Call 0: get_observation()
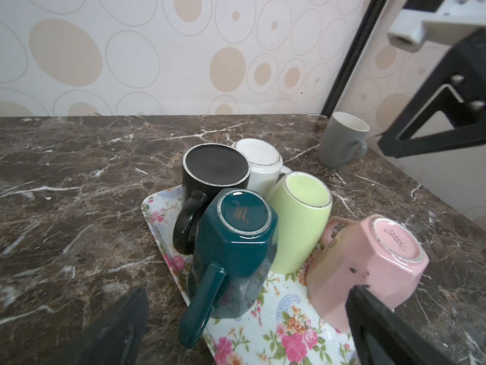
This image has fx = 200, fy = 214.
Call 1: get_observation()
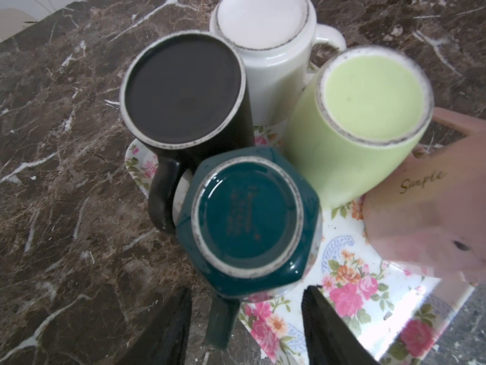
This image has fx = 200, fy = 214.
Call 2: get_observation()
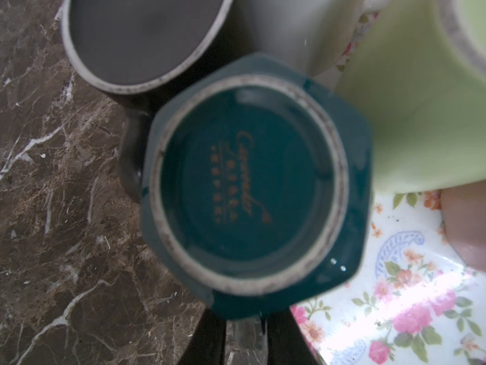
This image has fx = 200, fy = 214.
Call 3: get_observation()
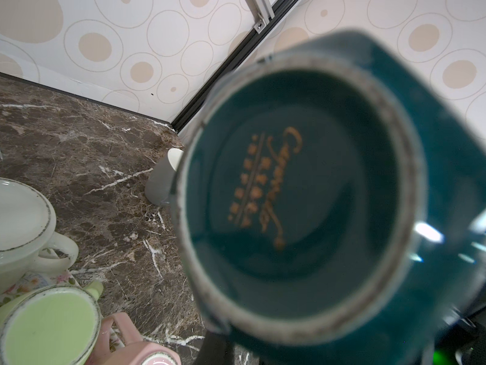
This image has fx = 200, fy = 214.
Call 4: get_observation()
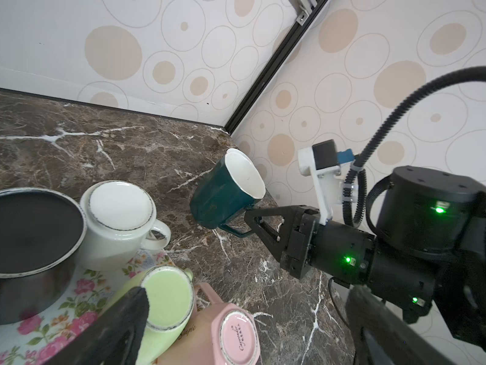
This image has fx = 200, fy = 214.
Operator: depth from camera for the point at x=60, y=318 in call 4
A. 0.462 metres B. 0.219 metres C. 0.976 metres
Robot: B
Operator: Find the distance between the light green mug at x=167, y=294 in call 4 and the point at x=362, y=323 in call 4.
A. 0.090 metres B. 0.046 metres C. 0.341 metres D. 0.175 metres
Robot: D
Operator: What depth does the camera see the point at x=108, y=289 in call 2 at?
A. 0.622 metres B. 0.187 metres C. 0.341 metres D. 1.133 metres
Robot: B
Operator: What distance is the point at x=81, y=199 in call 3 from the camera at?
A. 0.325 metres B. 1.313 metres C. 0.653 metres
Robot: A
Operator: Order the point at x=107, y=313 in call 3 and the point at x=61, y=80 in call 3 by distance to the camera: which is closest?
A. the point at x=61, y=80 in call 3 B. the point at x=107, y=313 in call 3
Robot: B
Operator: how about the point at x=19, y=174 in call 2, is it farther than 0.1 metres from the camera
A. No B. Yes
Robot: B
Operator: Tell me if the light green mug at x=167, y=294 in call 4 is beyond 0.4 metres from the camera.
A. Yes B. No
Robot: B
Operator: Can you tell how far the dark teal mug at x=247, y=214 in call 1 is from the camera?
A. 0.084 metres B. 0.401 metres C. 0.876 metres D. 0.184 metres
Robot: A
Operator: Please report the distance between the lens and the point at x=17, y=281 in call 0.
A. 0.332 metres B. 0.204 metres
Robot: B
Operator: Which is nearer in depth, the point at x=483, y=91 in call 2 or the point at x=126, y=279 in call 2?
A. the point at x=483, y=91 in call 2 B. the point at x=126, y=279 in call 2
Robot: A
